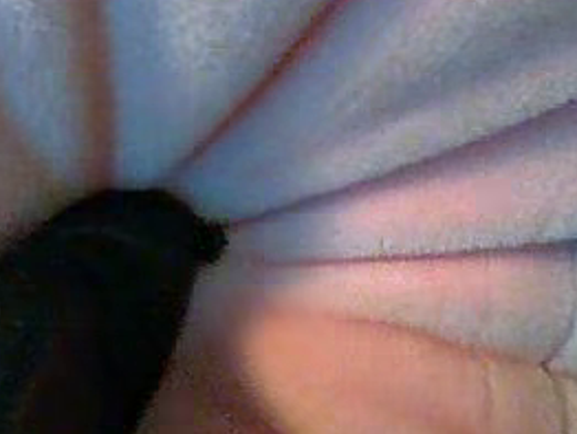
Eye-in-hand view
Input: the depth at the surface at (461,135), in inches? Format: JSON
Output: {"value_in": 2.9}
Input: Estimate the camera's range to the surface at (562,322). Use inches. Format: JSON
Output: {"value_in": 3.2}
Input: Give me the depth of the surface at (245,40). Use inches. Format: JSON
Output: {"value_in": 2.6}
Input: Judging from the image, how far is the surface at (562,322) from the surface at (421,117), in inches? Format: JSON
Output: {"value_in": 1.0}
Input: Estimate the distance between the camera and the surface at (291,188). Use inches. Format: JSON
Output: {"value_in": 3.2}
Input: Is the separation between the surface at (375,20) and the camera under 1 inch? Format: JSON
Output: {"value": false}
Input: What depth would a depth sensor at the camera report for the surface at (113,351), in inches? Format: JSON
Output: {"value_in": 3.3}
